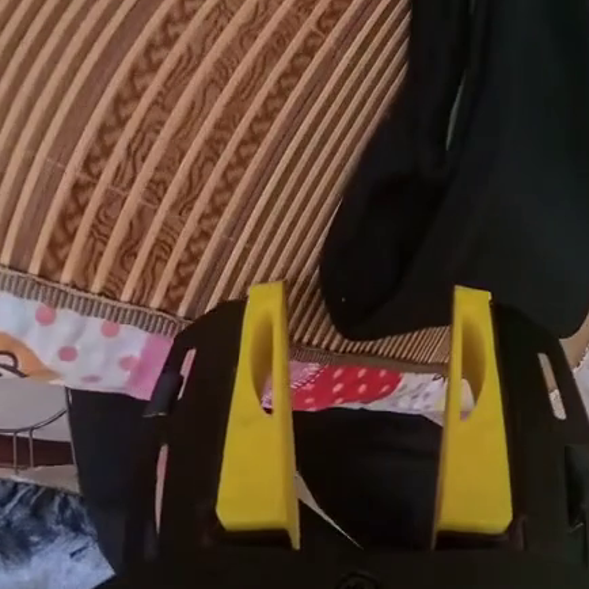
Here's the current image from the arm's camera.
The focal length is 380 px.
1. What's the range from the camera to the spot at pixel (477, 456) in centimetres?
~6.5 cm
2. quick q: the spot at pixel (181, 544) farther from cam than the spot at pixel (186, 79)? Reply YES or NO.
NO
3. Where along the depth axis is the spot at pixel (38, 314), counting from the camera in centimetres?
~12.9 cm
